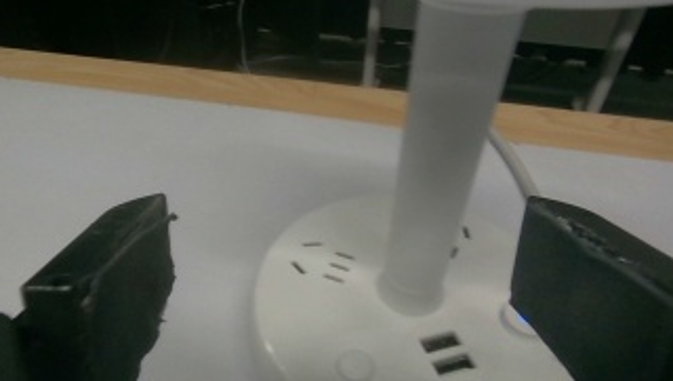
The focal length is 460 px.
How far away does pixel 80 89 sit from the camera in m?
0.349

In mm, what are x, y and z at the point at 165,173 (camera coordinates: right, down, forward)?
(-104, -10, 269)

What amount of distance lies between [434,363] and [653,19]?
1824 millimetres

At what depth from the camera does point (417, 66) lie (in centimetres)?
11.6

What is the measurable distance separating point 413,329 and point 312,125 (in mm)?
194

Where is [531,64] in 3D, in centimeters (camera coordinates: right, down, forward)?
(82.2, -53.8, 203.1)

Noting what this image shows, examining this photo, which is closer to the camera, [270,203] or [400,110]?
[270,203]

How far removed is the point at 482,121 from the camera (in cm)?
12.0

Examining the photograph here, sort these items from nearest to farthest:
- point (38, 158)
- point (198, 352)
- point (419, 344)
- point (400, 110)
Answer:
1. point (419, 344)
2. point (198, 352)
3. point (38, 158)
4. point (400, 110)

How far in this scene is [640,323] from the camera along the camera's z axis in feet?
0.229

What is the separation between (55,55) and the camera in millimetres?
439

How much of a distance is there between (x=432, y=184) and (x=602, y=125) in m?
0.314

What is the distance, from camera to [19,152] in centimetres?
27.8

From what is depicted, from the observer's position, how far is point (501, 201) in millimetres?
269

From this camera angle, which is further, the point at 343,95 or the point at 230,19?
the point at 230,19

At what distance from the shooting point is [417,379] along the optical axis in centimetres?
14.5

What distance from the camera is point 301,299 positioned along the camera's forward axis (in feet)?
0.543

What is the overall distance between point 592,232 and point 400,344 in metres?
0.086

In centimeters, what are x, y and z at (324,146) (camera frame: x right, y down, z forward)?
(-0.8, -2.9, 30.2)

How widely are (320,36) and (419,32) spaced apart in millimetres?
1851

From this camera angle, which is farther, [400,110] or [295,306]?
[400,110]

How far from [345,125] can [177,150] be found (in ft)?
0.383

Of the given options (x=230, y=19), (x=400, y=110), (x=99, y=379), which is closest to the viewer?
(x=99, y=379)
